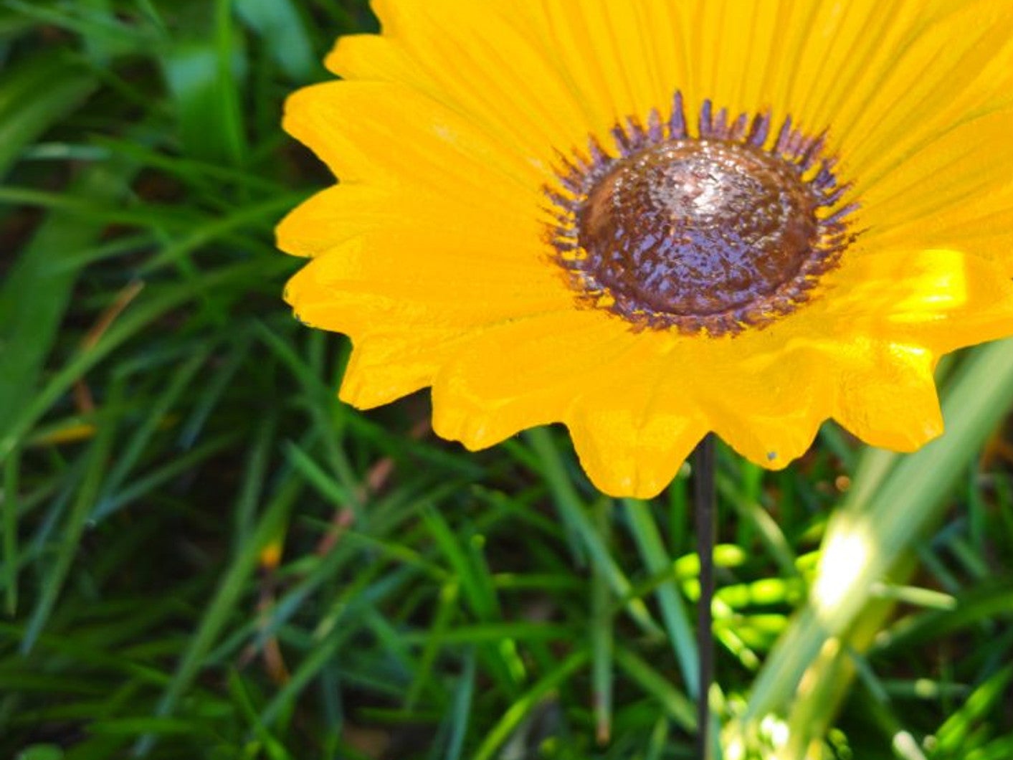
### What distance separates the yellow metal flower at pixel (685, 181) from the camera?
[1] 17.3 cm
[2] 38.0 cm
2

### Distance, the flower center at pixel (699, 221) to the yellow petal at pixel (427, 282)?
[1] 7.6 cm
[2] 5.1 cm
2

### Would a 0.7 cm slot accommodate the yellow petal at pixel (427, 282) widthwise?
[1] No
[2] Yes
1

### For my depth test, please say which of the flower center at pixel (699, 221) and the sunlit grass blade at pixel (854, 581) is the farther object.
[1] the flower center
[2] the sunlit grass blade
2

